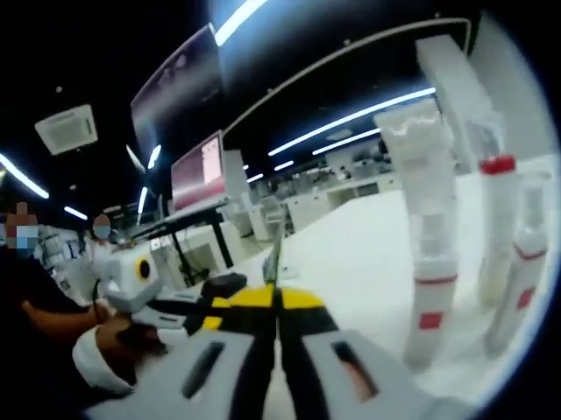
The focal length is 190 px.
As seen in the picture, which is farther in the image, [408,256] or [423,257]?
[408,256]

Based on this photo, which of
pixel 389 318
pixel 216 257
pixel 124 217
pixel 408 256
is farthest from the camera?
pixel 124 217

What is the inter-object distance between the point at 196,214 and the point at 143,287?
349 mm

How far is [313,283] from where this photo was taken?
11.04 inches

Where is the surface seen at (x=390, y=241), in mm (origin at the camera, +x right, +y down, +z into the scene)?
(229, 68, 325)

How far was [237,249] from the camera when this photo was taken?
6.497 feet

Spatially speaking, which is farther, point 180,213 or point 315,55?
point 315,55

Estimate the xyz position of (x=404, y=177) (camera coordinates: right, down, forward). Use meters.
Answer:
(0.091, -0.023, 0.110)

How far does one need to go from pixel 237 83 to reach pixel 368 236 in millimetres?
2961

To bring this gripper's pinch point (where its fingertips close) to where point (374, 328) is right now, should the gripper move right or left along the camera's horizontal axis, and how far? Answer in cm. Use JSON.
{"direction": "right", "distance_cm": 8.4}

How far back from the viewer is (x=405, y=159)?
107 millimetres

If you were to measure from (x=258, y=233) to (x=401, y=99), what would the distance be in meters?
4.632

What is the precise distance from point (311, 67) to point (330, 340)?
3054 millimetres

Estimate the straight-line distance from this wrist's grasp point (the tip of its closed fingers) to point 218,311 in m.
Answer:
0.127

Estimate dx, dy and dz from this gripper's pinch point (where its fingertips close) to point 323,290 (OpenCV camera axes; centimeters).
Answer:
(5.4, 6.7, 12.2)

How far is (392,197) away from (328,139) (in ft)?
16.208

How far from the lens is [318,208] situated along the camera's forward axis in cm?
274.6

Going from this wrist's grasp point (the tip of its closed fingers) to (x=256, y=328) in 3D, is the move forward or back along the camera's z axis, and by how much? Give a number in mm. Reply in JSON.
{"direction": "back", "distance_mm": 58}

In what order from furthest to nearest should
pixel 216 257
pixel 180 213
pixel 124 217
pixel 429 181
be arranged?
pixel 124 217 → pixel 216 257 → pixel 180 213 → pixel 429 181

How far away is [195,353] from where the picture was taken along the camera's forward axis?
0.153 feet

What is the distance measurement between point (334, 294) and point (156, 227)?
0.429 meters

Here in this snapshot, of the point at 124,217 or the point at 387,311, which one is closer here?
the point at 387,311

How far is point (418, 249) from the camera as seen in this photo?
0.075 meters

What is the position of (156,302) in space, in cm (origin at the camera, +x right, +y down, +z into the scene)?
(-15.6, 12.0, 17.2)

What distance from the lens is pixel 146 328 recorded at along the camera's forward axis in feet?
0.428

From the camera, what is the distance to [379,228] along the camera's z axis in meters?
0.420

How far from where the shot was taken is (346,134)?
489.3 centimetres
